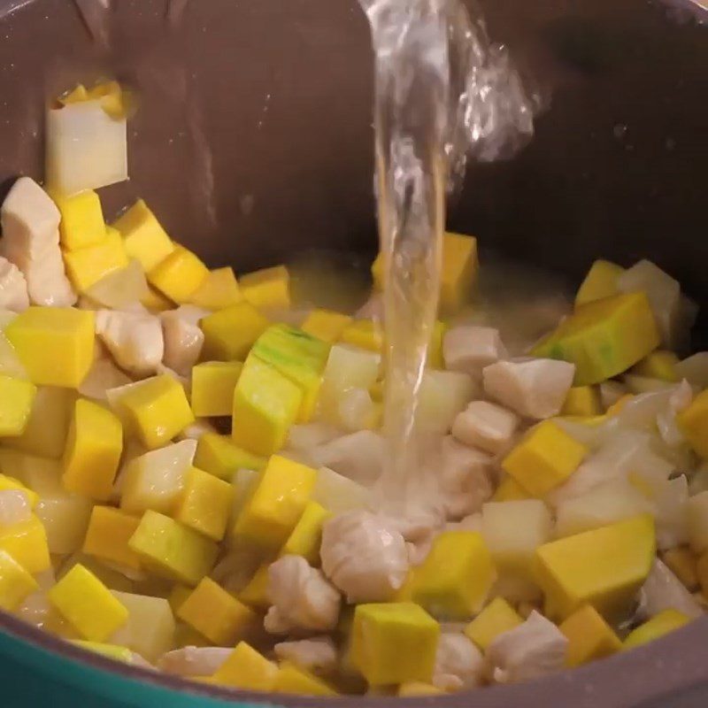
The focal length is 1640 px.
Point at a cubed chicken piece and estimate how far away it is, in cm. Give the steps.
Position in the image: (529, 385)
Edges: (484, 381), (569, 388)
Span in pixels = √((569 - 484)² + (388 - 381)²) = 85 px
True span ≈ 2.2 cm
Depth = focal length × true span / span in pixels = 1640 × 2.2 / 85 = 42.4 cm
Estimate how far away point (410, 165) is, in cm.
43.3
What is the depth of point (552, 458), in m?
0.40
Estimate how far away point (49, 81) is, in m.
0.41
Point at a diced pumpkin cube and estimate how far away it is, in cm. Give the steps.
Position in the image: (604, 337)
Edges: (534, 356), (654, 319)
Span in pixels = √((654 - 534)² + (356 - 319)²) = 126 px
True span ≈ 3.3 cm
Depth = focal length × true span / span in pixels = 1640 × 3.3 / 126 = 43.0 cm
